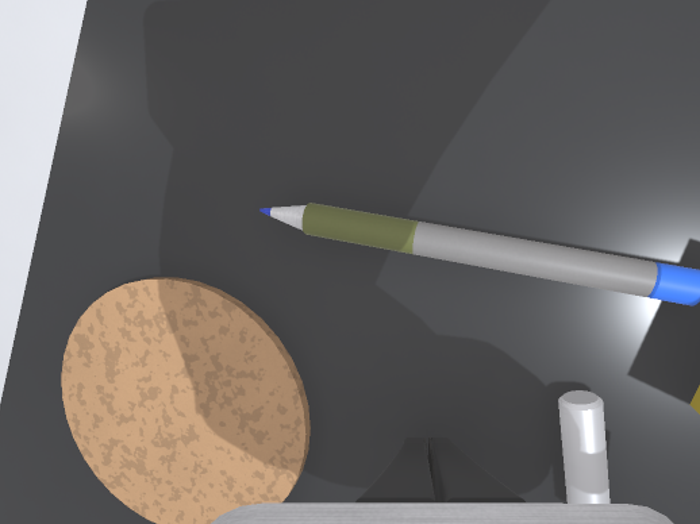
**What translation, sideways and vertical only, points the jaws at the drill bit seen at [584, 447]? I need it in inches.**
1.7 inches to the right / 0.4 inches up.

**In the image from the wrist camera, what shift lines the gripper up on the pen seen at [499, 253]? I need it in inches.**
0.8 inches to the right / 2.6 inches up.

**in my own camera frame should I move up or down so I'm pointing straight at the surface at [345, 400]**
Up.

